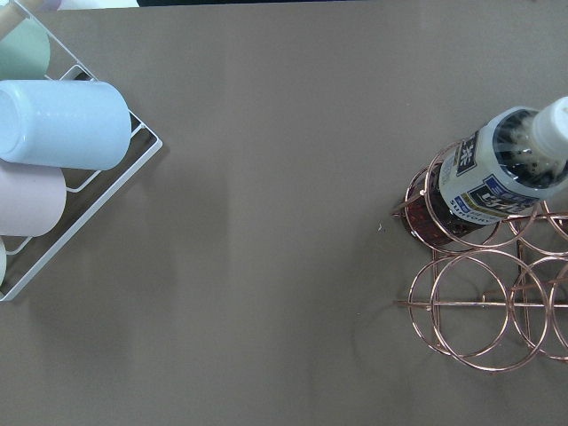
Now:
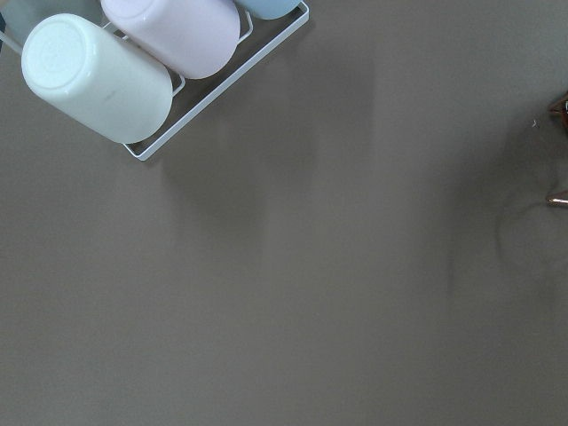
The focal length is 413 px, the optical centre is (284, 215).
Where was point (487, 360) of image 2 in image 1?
out of view
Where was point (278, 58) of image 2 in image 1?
[136, 184]
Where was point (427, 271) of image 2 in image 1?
[288, 383]
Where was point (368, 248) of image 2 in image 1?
[231, 366]
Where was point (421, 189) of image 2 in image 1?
[277, 302]
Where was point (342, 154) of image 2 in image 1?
[201, 275]
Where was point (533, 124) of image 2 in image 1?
[379, 228]
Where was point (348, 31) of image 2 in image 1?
[201, 153]
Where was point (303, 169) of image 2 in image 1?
[165, 293]
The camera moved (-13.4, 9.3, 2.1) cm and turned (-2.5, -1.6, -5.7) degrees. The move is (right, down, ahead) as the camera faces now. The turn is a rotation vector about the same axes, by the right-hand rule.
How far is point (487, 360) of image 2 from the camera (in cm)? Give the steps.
Match in image 1: out of view, so can't triangulate
Estimated depth ~ 37.5 cm
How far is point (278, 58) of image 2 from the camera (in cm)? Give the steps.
Match in image 1: (136, 184)
Lens distortion: small
Corrected for the turn = (136, 184) rotated by (2.5, 1.6, 5.7) degrees = (153, 152)
Shift in x = 153 - 278 = -125 px
Pixels from centre = 153 - 284 = -131 px
Depth = (focal length * move right - pixels from centre * move ahead) / shift = (413 * (-13.4) - (-131) * 2.1) / (-125) = (-5534.2 - (-275.1)) / (-125) = -5259.1 / (-125) = 42.1 cm
